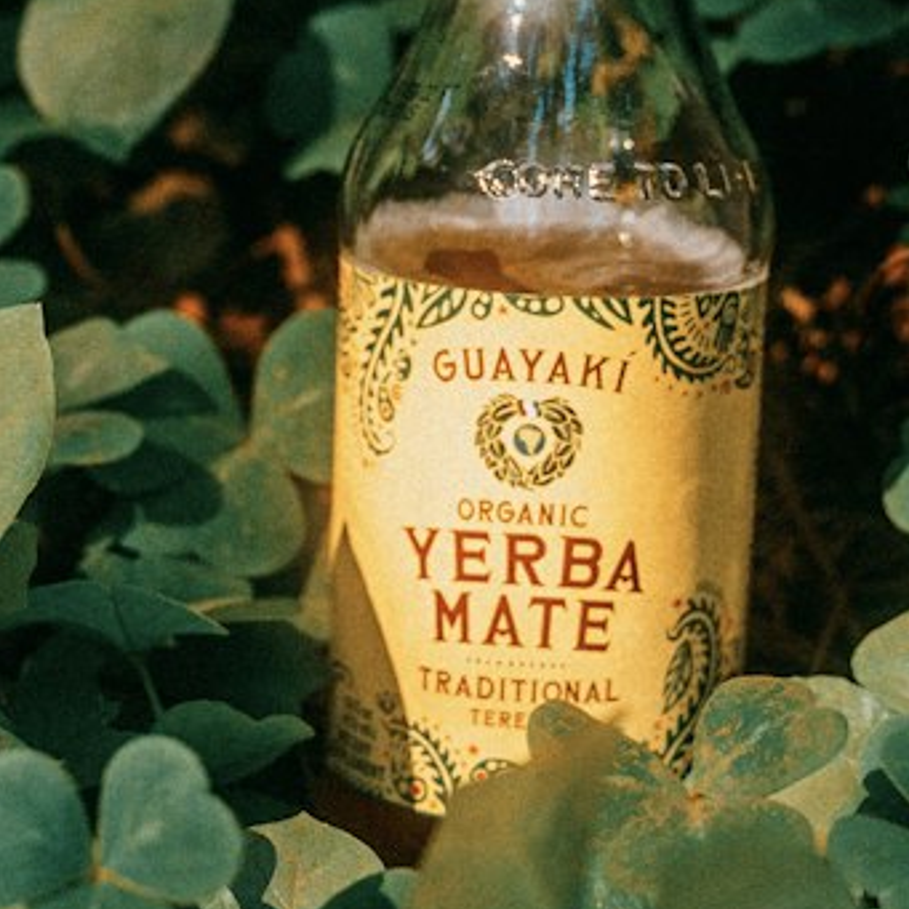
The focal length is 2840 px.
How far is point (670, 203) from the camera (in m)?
0.51
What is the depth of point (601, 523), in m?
0.46
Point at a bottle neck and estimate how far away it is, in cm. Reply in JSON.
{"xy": [563, 110], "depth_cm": 51.6}
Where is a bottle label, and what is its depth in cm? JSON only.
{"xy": [534, 521], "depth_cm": 46.4}
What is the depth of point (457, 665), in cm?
47.0
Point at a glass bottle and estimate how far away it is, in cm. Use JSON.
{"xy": [547, 337], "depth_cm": 46.1}
